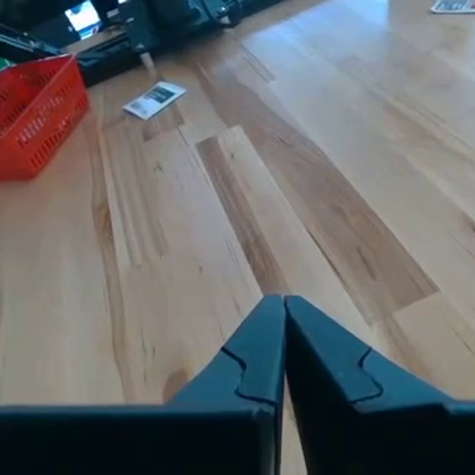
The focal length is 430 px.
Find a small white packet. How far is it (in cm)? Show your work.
Location: (166, 91)
Edge pixels: (133, 114), (176, 85)
Apparent size = sqrt((176 - 133)^2 + (114 - 85)^2) = 52 px
True size ≈ 5.8 cm
Distance from the camera = focal length * true size / apparent size = 430 * 5.8 / 52 = 48.0 cm
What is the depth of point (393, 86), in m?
0.36
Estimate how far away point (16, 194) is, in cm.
42.0
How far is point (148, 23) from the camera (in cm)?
53.3
